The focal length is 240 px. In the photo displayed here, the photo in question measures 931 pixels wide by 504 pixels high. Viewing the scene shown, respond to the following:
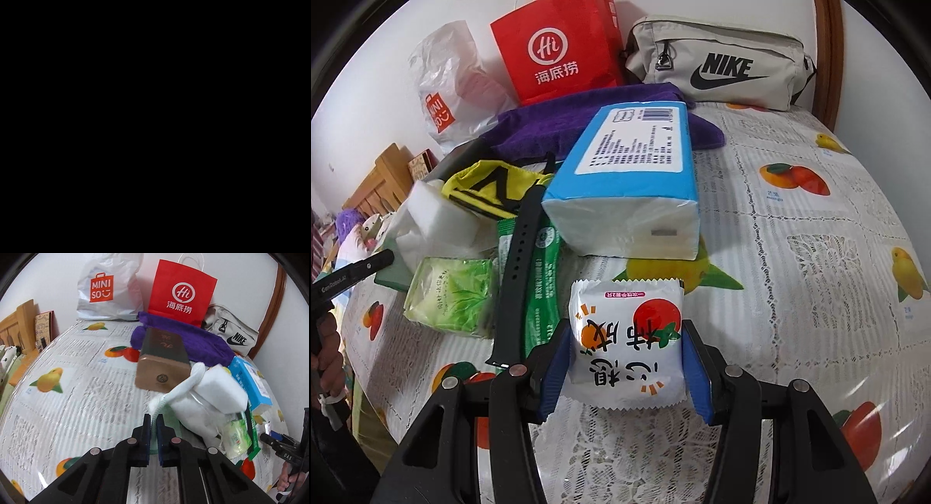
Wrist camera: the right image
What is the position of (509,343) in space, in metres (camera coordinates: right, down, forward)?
(-0.070, 0.048, 0.125)

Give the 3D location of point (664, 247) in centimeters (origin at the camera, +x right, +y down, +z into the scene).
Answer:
(2.4, -1.1, 14.8)

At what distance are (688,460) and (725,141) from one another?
12.04 inches

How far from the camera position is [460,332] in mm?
129

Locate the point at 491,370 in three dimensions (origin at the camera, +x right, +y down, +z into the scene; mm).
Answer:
(-90, 71, 130)

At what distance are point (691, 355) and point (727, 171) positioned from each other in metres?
0.190

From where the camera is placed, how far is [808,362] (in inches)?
3.88

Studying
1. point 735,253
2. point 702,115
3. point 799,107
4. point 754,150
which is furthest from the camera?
point 799,107

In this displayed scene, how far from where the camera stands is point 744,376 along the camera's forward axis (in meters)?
0.070

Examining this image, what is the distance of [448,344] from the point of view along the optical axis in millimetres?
145

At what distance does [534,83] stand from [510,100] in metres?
0.086

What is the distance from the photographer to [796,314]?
4.61 inches

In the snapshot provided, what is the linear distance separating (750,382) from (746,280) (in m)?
0.086

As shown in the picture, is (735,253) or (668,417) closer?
(668,417)

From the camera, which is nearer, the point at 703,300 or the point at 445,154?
the point at 703,300

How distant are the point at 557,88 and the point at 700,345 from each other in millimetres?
511

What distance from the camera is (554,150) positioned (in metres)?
0.260

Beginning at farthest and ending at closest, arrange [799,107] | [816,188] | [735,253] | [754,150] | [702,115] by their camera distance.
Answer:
[799,107], [702,115], [754,150], [816,188], [735,253]

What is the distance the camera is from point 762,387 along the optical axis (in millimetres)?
66

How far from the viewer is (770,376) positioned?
0.101m

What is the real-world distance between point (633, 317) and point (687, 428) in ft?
0.208

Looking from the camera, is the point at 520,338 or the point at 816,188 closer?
the point at 520,338

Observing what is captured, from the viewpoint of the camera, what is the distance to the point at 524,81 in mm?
364
